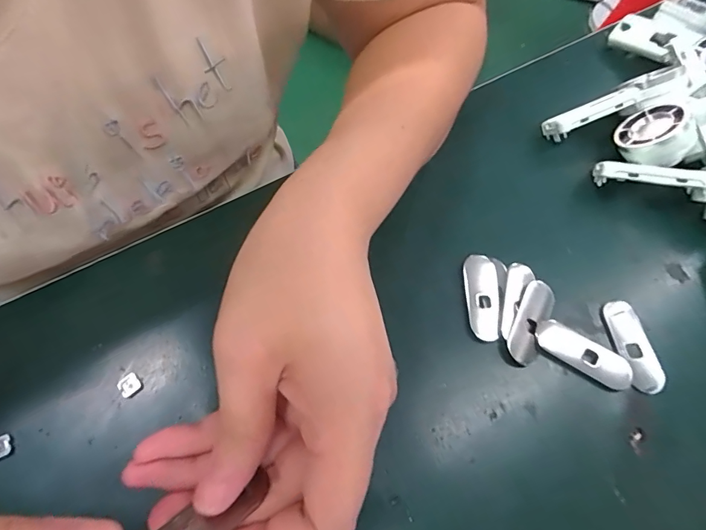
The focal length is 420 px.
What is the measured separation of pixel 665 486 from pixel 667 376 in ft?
0.175

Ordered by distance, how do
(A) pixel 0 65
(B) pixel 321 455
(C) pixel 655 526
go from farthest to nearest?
(C) pixel 655 526 > (A) pixel 0 65 > (B) pixel 321 455

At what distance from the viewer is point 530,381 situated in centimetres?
22.6

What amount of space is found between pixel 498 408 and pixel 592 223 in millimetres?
143

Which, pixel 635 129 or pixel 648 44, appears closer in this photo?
pixel 635 129

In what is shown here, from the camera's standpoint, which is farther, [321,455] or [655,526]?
[655,526]

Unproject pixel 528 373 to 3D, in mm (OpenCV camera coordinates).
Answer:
(92, 58, 228)

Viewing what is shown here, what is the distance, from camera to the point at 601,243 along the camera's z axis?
0.270m

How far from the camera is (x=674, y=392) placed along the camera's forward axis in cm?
22.7

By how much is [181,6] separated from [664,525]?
32.2 centimetres

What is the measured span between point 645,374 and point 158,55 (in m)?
0.293

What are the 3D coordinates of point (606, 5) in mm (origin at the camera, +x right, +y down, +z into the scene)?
(813, -836, 1368)

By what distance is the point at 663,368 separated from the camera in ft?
0.753

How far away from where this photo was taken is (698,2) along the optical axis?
311 mm

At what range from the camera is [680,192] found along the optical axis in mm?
280

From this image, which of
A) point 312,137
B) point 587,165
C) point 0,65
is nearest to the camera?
point 0,65

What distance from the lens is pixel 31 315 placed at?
0.999 ft

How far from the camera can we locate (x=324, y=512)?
0.124 metres

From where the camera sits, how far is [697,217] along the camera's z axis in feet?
0.902

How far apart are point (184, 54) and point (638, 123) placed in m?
0.280

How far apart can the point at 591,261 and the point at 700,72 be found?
0.480 ft

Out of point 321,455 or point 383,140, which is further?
point 383,140

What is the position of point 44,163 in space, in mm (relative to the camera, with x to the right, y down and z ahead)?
(-145, -48, 189)
